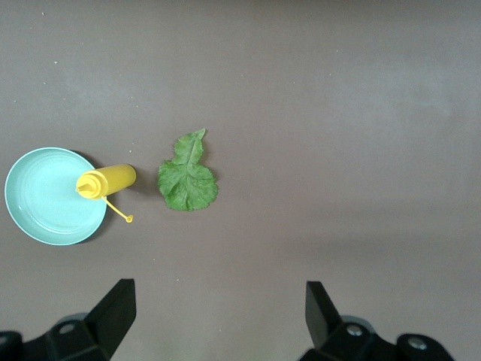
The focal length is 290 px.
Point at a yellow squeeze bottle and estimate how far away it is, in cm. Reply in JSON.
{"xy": [107, 180], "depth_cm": 46.0}
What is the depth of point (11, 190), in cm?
57.3
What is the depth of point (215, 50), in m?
0.562
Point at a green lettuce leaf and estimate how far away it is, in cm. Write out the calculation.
Pixel: (188, 177)
Edge pixels: (177, 140), (192, 210)
Size in the image = sqrt((192 - 177)^2 + (210 - 140)^2) = 72 px
True size ≈ 14.6 cm
Depth = focal length * true size / size in the image = 290 * 14.6 / 72 = 58.8 cm
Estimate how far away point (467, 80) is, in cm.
58.2
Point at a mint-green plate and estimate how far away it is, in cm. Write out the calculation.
Pixel: (52, 195)
Edge pixels: (37, 149), (68, 244)
Size in the image = sqrt((68 - 37)^2 + (244 - 149)^2) = 100 px
True size ≈ 19.8 cm
Depth = focal length * true size / size in the image = 290 * 19.8 / 100 = 57.4 cm
